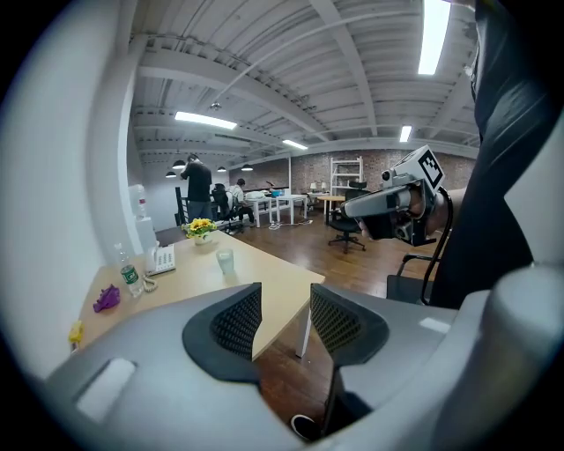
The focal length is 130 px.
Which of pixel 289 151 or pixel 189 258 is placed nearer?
pixel 189 258

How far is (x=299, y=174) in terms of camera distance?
5376 mm

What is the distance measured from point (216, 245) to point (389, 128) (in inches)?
193.37

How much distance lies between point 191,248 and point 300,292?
76.4 centimetres

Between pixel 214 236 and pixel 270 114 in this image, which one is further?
pixel 270 114

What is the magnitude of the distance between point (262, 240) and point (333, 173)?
3.522 metres

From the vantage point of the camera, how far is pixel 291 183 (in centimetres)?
565.0

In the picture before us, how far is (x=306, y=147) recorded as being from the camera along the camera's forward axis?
4197 mm

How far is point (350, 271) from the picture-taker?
5.427 feet

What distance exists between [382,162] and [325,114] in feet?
8.150

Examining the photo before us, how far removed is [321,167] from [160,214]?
6798 millimetres

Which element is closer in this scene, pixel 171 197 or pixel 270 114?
pixel 270 114

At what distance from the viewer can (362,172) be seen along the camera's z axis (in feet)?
12.605

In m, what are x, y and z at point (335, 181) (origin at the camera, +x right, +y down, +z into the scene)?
(1.853, -1.489, 4.482)

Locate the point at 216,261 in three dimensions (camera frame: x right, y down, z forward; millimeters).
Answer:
(-365, 206, 665)

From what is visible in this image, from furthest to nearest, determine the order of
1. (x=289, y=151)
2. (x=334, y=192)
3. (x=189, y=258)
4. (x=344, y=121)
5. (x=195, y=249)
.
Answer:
(x=289, y=151) > (x=334, y=192) > (x=344, y=121) > (x=195, y=249) > (x=189, y=258)

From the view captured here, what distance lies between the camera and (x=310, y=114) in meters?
2.790

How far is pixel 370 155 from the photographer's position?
3.780m

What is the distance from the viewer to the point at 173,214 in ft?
15.694

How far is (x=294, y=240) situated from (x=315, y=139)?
400.4 centimetres

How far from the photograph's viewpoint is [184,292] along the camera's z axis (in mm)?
426

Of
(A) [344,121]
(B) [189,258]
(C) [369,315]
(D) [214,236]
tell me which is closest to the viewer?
(C) [369,315]

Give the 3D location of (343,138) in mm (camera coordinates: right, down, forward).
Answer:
(2168, -3085, 4130)
